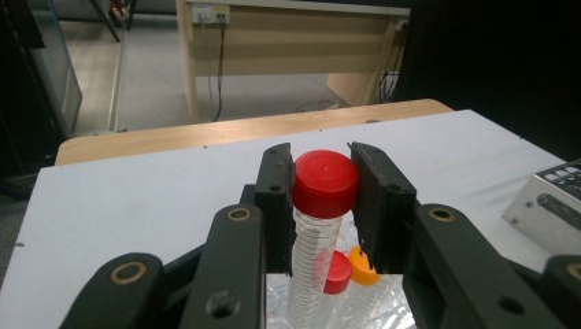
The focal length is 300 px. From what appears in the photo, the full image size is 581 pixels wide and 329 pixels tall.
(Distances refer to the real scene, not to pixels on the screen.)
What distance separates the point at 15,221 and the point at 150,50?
214.1 centimetres

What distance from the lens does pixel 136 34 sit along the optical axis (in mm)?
3126

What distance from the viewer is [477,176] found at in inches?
18.38

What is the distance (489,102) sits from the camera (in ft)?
3.746

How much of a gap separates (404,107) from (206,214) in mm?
538

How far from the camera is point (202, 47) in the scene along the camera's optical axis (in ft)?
4.748

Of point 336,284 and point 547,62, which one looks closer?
point 336,284

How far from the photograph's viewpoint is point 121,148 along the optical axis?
1.470 ft

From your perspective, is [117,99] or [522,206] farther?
[117,99]

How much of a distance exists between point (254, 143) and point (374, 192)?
39.5 centimetres

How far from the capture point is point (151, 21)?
11.978 ft

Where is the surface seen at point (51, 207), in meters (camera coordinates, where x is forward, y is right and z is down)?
(0.321, -0.260, 0.047)

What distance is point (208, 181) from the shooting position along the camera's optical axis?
38.5 centimetres

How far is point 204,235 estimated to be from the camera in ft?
1.040

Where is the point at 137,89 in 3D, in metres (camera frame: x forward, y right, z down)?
(2.085, -1.073, -0.528)

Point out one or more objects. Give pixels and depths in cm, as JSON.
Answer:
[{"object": "red cap", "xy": [326, 181], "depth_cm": 9.7}]

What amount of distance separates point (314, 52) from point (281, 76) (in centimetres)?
90.2

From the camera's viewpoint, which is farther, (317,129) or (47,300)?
(317,129)
